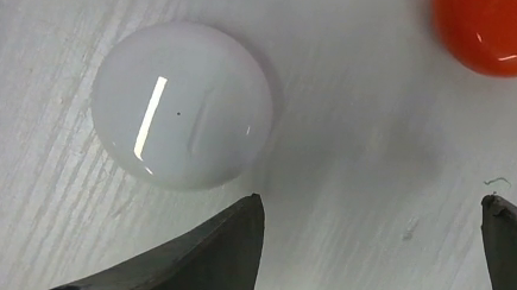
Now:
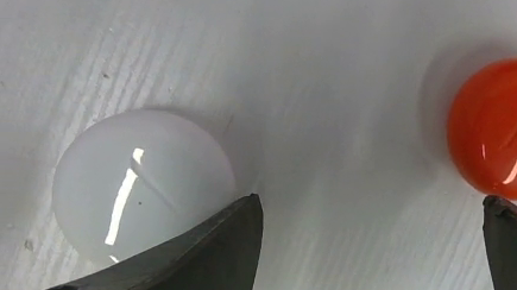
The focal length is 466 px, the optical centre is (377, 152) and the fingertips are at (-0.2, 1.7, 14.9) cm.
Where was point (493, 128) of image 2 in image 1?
out of view
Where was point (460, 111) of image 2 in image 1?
out of view
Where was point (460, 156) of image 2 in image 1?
[447, 33]
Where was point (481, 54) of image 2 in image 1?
out of view
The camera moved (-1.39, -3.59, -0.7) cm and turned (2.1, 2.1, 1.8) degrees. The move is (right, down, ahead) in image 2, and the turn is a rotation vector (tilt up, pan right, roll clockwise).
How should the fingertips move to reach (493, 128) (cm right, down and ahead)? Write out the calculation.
Match in image 1: out of view, so can't triangulate
Estimated depth ≈ 15.0 cm
Right of the camera = (x − centre x) × depth / focal length = (493 − 377) × 15.0 / 466 = 3.7 cm
Down from the camera = (y − centre y) × depth / focal length = (128 − 152) × 15.0 / 466 = -0.8 cm
From the fingertips = (right, down, depth) − fingertips = (3.7, -0.8, 15.0) − (-0.2, 1.7, 14.9) = (3.9, -2.5, 0.1) cm
Would the fingertips close on that exact spot? no
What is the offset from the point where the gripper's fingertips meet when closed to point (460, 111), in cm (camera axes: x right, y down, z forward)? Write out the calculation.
Match in image 1: out of view, so can't triangulate
Estimated depth ≈ 15.5 cm
Right of the camera = (x − centre x) × depth / focal length = (460 − 377) × 15.5 / 466 = 2.8 cm
Down from the camera = (y − centre y) × depth / focal length = (111 − 152) × 15.5 / 466 = -1.4 cm
From the fingertips = (right, down, depth) − fingertips = (2.8, -1.4, 15.5) − (-0.2, 1.7, 14.9) = (3.0, -3.1, 0.6) cm
Would the fingertips close on that exact spot? no
